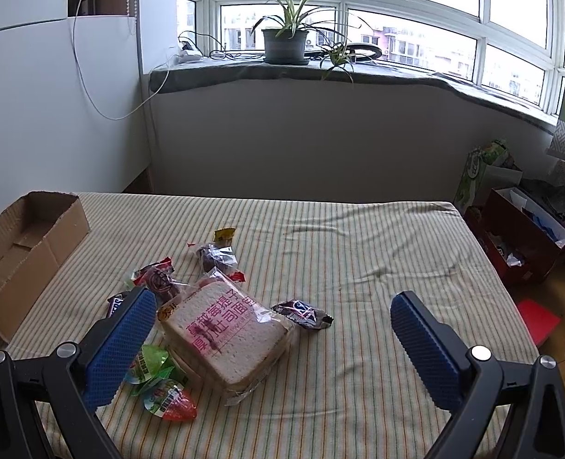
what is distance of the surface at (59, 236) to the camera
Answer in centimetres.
approx. 30.9 centimetres
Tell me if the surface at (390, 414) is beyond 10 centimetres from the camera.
yes
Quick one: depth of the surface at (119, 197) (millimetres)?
approx. 468 millimetres
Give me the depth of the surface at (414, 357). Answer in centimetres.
approx. 8.5 centimetres
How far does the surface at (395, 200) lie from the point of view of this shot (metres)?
approx. 0.911 metres
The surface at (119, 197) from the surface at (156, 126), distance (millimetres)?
approx. 457 millimetres
